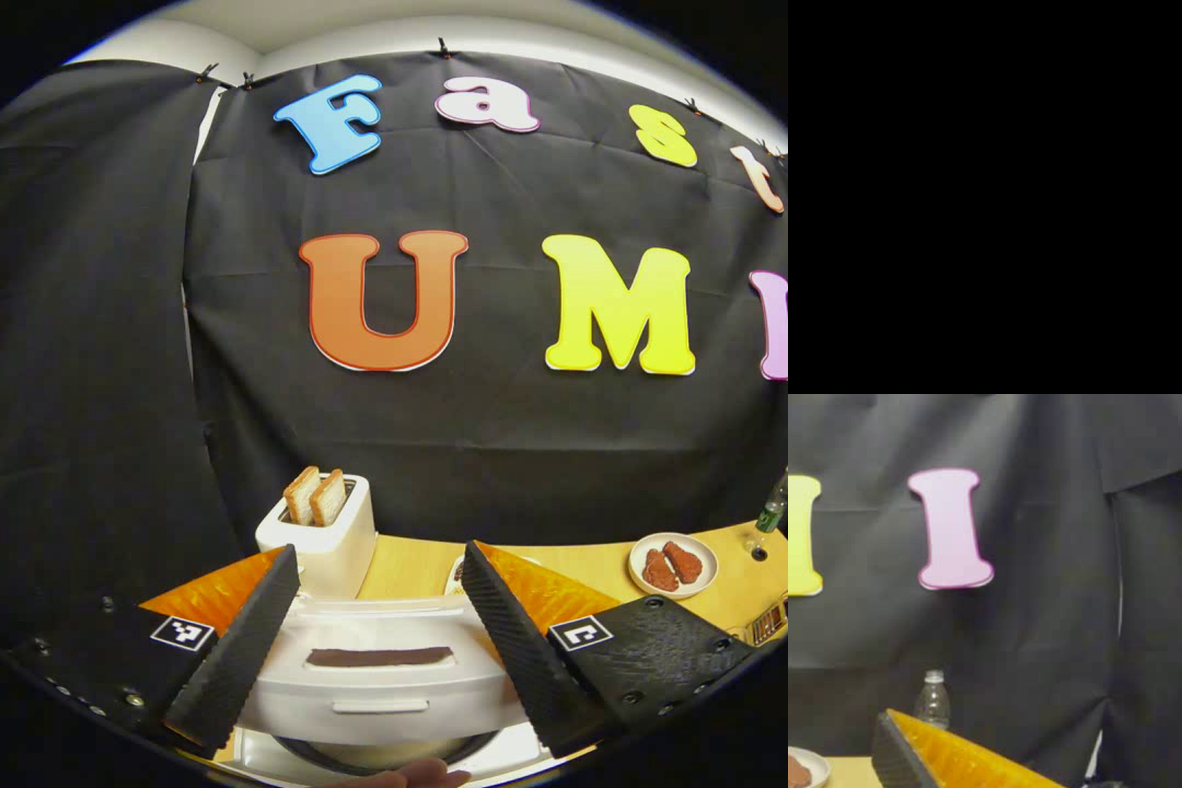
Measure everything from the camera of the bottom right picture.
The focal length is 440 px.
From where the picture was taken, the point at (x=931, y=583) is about 37.5 in away.
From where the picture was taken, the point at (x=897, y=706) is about 36.4 in away.
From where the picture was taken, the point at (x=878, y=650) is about 35.8 in away.
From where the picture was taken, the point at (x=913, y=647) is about 36.9 in away.
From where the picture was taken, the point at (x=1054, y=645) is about 41.2 in away.
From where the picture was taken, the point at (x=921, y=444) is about 38.5 in away.
